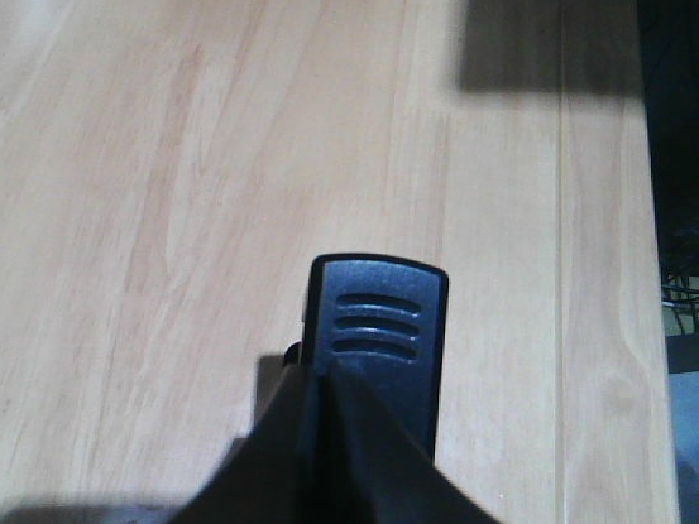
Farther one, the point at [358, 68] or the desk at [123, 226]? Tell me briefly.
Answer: the point at [358, 68]
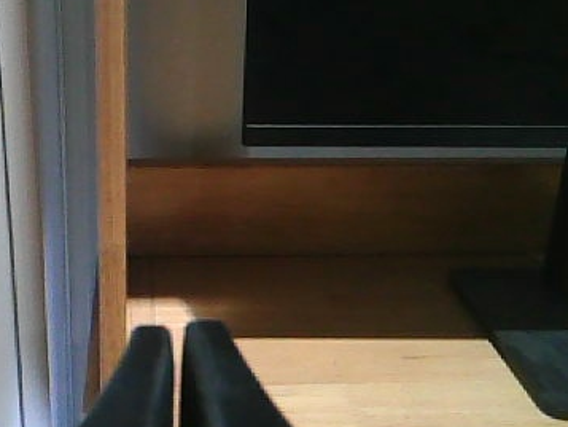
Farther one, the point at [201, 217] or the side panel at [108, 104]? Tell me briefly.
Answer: the point at [201, 217]
